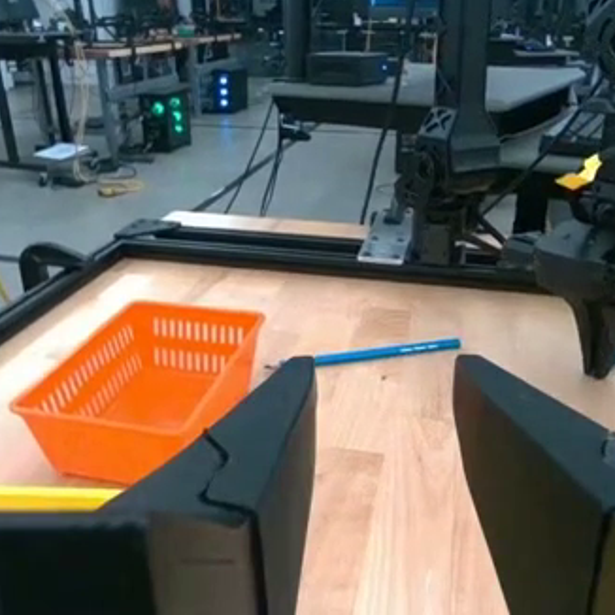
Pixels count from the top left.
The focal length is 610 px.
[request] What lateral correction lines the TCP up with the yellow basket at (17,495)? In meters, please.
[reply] 0.165 m to the left to line up with the yellow basket at (17,495).
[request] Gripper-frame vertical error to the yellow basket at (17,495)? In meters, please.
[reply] In the tool frame, the vertical correction needed to align with the yellow basket at (17,495) is 0.143 m down.
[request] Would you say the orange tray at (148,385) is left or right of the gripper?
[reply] Hmm, left.
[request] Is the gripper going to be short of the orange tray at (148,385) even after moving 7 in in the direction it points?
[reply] Yes.
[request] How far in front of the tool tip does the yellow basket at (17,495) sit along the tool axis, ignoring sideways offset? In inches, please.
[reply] About 5.7 in.
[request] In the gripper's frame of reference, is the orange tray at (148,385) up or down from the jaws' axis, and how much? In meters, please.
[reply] For the arm to point straight at the orange tray at (148,385), its up/down shift in the end effector's frame is 0.183 m down.
